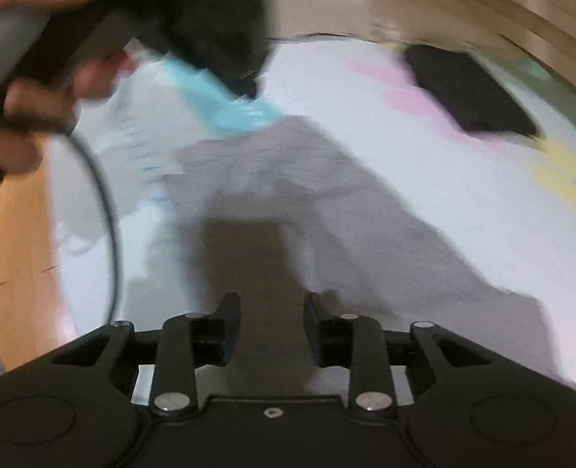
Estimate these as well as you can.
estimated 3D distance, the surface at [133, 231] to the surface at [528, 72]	46 in
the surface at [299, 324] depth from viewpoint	8 in
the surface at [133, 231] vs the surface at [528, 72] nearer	The surface at [133, 231]
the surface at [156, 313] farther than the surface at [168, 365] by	5 in
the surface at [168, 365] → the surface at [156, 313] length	6 in
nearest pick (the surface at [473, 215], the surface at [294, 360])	The surface at [294, 360]
